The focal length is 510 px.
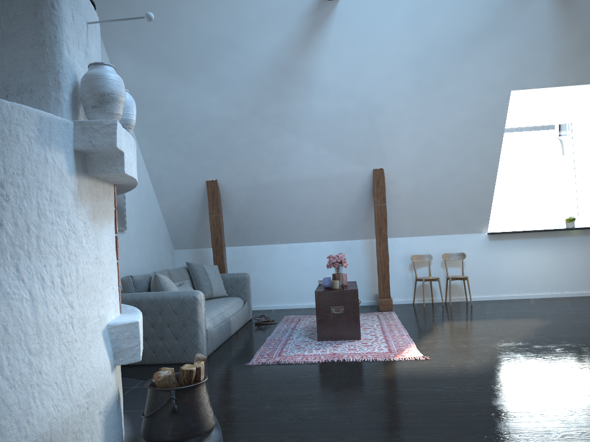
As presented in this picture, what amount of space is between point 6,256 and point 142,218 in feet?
15.7

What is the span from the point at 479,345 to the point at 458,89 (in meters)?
3.00

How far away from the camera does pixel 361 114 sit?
6.17 m

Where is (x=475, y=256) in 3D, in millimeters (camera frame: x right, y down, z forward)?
(2560, 510, 7243)

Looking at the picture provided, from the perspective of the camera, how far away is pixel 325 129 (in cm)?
631

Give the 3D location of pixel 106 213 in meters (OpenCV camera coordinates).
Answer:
(-0.97, -0.04, 2.63)

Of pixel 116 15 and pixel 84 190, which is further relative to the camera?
pixel 116 15

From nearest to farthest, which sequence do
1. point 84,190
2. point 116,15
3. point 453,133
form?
point 84,190
point 116,15
point 453,133

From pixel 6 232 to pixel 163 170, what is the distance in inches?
198

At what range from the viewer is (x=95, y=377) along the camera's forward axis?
2189 millimetres

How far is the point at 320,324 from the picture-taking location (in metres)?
5.00

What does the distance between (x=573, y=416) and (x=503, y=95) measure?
4202 mm

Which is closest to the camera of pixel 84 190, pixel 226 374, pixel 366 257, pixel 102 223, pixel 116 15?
pixel 84 190

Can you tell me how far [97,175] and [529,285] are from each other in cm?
644

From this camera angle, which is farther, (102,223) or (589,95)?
(589,95)

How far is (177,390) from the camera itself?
2.56 meters

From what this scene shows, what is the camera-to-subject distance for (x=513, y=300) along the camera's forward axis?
23.2 feet

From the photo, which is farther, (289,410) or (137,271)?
(137,271)

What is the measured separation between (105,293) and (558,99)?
6.07 meters

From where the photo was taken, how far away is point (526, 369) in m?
3.63

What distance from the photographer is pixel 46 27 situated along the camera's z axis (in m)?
2.26

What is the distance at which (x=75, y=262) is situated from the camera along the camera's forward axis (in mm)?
2202

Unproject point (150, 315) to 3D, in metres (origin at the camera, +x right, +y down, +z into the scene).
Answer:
(-1.24, 0.81, 4.39)
